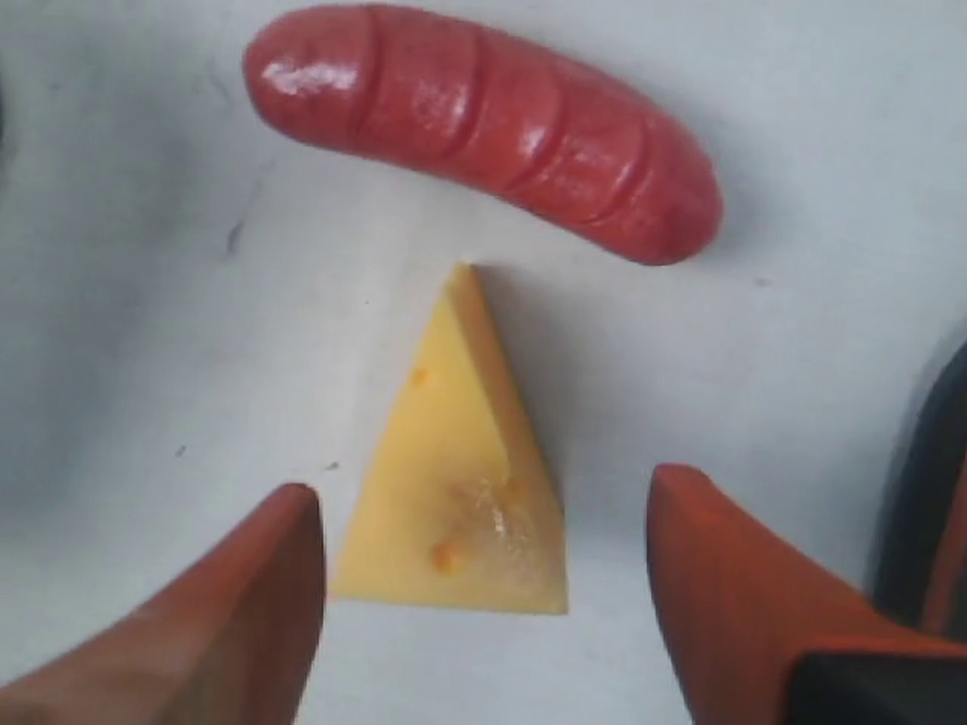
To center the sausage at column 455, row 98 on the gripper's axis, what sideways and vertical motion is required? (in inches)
It's 0.2 inches to the left and 2.6 inches up in the gripper's frame.
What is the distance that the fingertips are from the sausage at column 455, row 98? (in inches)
Estimated at 3.0 inches.
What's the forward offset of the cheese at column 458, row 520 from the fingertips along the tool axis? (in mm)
The cheese at column 458, row 520 is 30 millimetres ahead.
